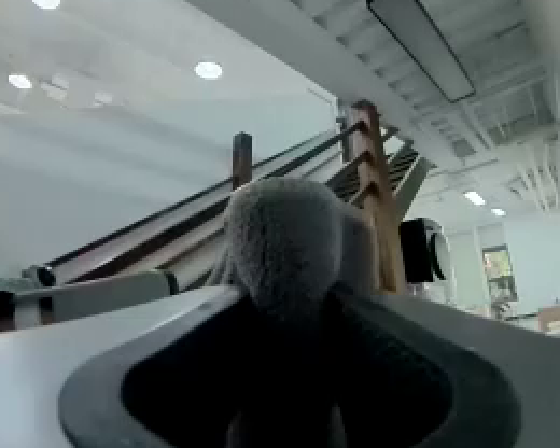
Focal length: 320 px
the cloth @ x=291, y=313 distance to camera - 0.11 meters.
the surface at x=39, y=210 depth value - 2.08 meters.
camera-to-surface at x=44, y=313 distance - 0.18 meters.
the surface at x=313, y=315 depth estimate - 0.11 meters.
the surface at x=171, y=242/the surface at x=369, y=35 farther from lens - The surface at x=369, y=35.
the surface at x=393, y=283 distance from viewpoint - 1.97 meters.
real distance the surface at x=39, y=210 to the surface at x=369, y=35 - 2.66 meters.
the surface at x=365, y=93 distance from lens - 2.20 meters.
